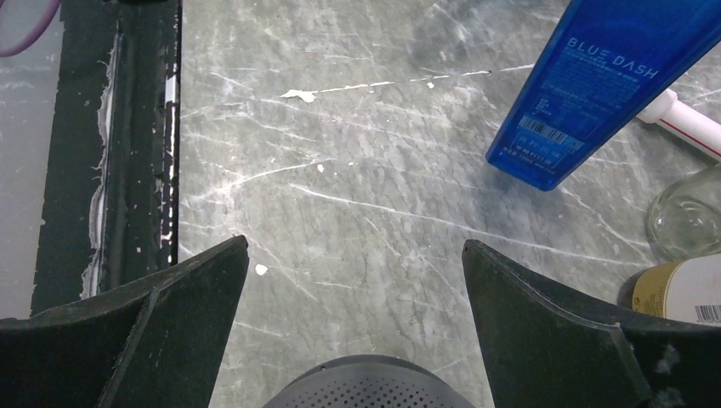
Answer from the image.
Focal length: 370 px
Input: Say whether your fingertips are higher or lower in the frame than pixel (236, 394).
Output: Higher
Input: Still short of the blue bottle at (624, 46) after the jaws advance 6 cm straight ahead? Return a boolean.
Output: True
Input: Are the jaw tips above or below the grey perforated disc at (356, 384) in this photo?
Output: Above
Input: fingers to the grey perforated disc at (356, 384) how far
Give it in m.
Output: About 0.127 m
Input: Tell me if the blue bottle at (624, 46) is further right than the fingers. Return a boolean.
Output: True
